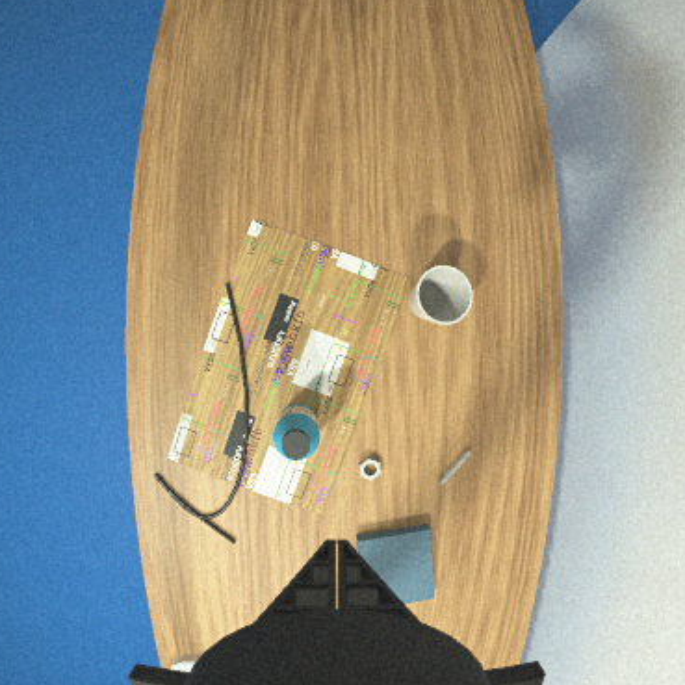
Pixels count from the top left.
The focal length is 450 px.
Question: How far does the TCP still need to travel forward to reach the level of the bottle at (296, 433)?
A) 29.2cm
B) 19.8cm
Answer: A

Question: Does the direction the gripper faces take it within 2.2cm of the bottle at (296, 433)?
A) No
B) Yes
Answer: A

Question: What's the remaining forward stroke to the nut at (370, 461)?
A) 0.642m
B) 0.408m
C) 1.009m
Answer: B

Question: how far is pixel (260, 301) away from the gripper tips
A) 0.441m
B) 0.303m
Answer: A

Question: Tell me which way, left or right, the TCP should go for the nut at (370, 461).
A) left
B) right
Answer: B

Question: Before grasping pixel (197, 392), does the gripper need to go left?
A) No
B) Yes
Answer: B

